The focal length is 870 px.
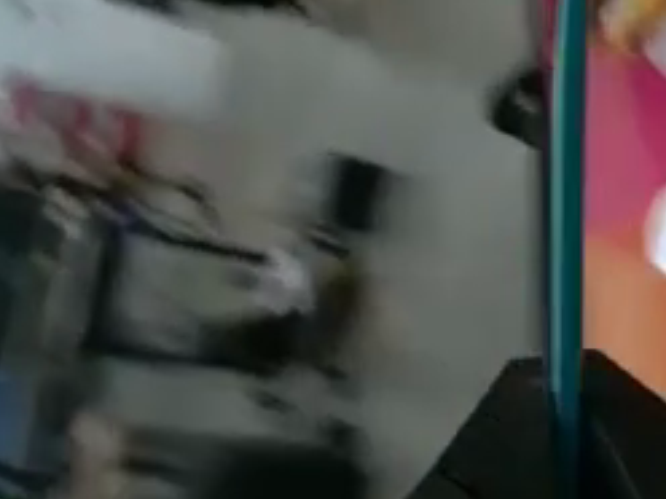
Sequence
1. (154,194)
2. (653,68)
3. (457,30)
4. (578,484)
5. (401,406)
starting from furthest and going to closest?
(154,194)
(457,30)
(401,406)
(653,68)
(578,484)

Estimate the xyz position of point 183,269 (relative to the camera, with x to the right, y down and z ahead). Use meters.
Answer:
(-0.582, 0.080, 3.643)

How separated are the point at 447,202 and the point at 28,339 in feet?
5.642

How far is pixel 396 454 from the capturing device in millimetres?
2908

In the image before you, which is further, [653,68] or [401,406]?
[401,406]

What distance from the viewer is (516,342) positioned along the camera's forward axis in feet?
7.842

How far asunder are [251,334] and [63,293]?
28.93 inches

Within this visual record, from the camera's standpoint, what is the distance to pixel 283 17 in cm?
463.4

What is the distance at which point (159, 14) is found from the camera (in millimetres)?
4377

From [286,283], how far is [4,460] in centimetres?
121.9

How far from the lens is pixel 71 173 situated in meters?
4.257

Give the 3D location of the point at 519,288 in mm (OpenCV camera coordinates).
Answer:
(538, 111, 2442)

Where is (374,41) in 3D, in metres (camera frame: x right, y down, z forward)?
(0.208, -0.975, 4.083)

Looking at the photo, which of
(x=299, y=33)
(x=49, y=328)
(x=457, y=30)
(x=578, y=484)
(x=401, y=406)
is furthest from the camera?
(x=299, y=33)

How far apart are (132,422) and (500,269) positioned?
166.9 centimetres

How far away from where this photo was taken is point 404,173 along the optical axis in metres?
3.414

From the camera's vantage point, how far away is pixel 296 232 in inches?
151.53

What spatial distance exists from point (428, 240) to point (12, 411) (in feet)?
5.552

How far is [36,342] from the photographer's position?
3.538 metres

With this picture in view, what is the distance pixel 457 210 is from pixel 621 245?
7.804 ft

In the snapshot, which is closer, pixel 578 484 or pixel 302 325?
pixel 578 484

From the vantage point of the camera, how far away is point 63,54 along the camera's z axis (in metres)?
4.314

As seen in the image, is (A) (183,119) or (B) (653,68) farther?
(A) (183,119)
